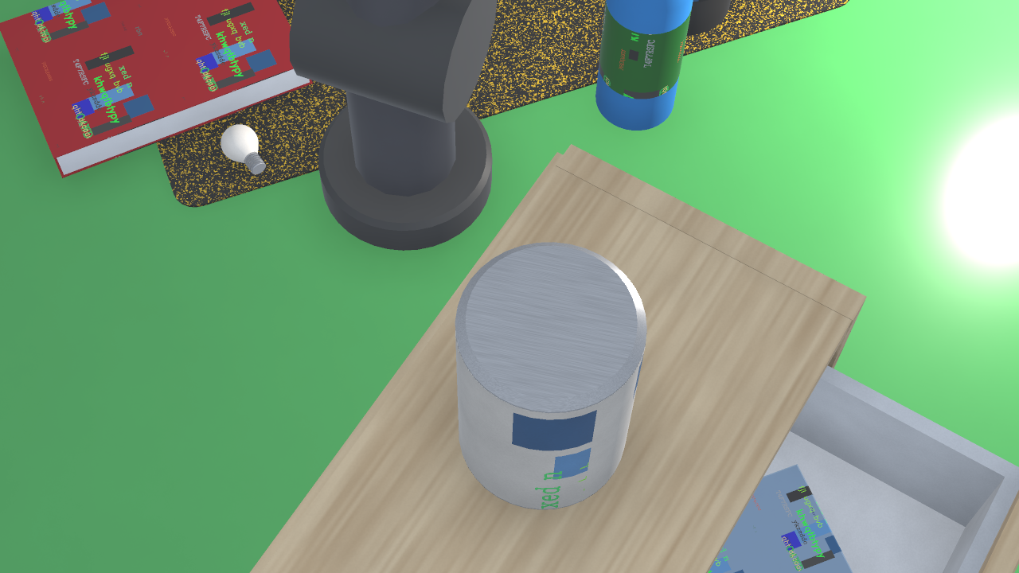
Give me the direct distance from the bulb seen at [243, 147] to the can seen at [547, 372].
=> roughly 59.0 cm
depth check: the can seen at [547, 372] vs the bulb seen at [243, 147], which is farther
=> the bulb
What distance separates the surface at [169, 185] from the camera?
=> roughly 112.5 cm
How far into the scene is the surface at [81, 121], counting from the camera?
=> roughly 111.7 cm
Depth reading at the surface at [943, 473]?
=> roughly 74.1 cm
Give the depth of the surface at [622, 126] relative to the camera.
=> roughly 115.1 cm
Say the depth of the surface at [509, 13].
=> roughly 120.5 cm
Quick sanity check: the surface at [431, 186] more than 50 cm out from the camera? Answer yes or no.
=> yes
